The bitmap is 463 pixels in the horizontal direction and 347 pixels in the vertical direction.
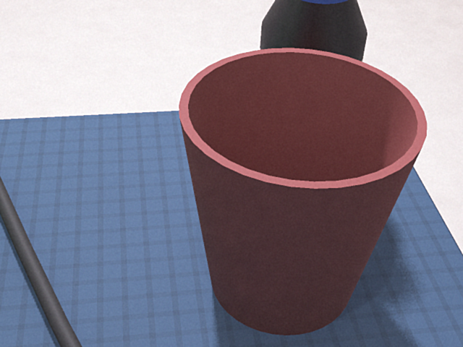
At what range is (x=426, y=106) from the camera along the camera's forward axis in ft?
6.262

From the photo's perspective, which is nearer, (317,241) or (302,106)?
(317,241)

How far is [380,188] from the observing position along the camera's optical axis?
0.646 feet

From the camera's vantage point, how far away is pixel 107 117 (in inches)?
13.88

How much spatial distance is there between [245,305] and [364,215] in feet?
0.202

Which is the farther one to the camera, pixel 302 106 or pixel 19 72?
pixel 19 72

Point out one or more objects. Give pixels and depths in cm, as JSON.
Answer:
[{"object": "cup", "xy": [299, 133], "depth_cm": 26.4}]

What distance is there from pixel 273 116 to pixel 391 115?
46mm

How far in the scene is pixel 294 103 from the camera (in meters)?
0.258

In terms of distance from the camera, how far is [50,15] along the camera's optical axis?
2251mm

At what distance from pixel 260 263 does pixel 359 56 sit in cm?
10.9

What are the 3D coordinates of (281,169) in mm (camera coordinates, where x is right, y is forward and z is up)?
(20, 273, 2)

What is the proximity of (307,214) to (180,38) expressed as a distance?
2022mm

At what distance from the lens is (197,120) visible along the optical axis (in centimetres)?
23.2

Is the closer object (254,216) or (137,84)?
(254,216)

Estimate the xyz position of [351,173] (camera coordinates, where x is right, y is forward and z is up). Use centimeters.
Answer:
(4.6, 25.9, 0.0)

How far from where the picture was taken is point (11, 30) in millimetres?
2160

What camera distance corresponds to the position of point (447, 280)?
0.896 ft
